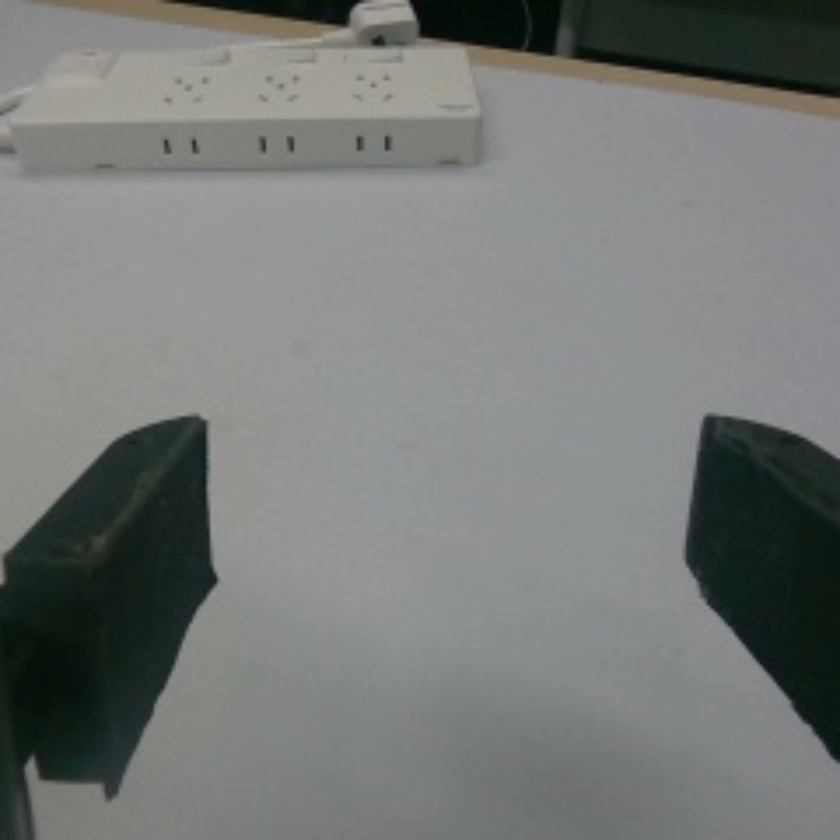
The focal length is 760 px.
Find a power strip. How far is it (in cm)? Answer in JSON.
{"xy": [264, 106], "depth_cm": 34.4}
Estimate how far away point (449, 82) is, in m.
0.36
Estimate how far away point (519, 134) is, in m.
0.38
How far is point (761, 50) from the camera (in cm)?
159.5
